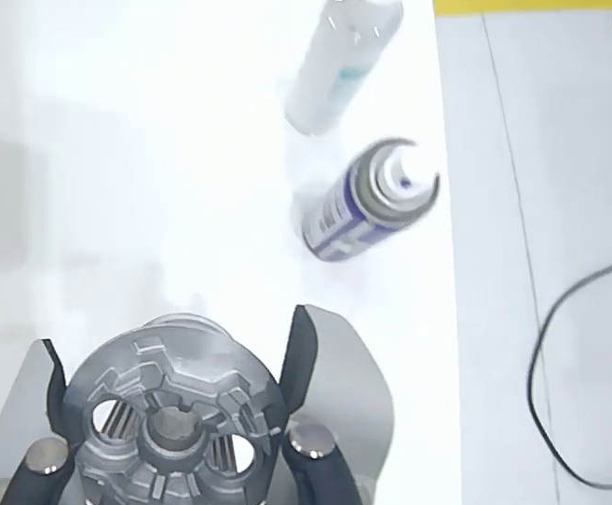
**Question:** Please identify which of the surface at 95,47 and the white bottle at 350,47 is nearest the camera.
**Answer:** Should be the white bottle at 350,47.

**Question:** Who's closer to the camera, the surface at 550,299 or the blue-and-silver spray can at 370,200?
**Answer:** The blue-and-silver spray can at 370,200 sits closer.

**Question:** The surface at 563,380 farther than the surface at 170,254 by? Use meters.
**Answer:** Around 0.669 m, I think.

**Question:** Going by depth from the camera, is the surface at 38,335 the nearer one relative to the surface at 49,495? Return a boolean.
**Answer:** False

**Question:** How far off is the surface at 130,324 from whoever took this picture? Use meters.
**Answer:** 0.283 m from the camera.

**Question:** How far are the surface at 563,380 and the white bottle at 350,47 from each other? Use meters.
**Answer:** Just about 0.925 m.

**Question:** How far do you reckon the surface at 49,495 is from the blue-and-silver spray can at 370,200? Use meters.
**Answer:** Looks like 0.196 m.

**Question:** Length of the straight line joining the surface at 170,254 and the surface at 550,299? Use meters.
**Answer:** Around 0.894 m.

